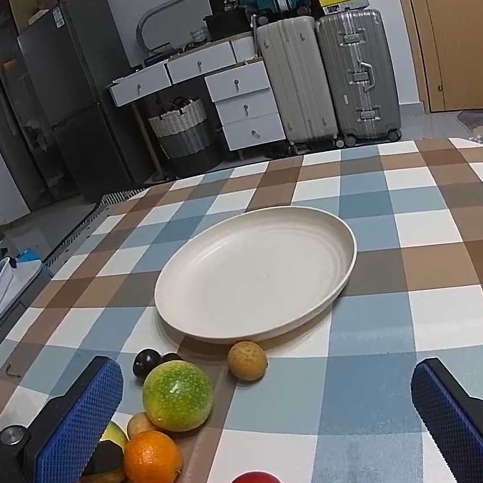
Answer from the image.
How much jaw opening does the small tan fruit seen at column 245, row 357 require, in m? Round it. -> About 0.03 m, judging by the image.
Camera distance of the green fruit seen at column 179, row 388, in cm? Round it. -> 21 cm or so.
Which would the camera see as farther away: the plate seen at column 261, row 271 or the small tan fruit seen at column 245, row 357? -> Farther: the plate
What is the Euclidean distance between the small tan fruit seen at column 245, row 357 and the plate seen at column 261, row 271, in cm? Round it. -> Around 13 cm.
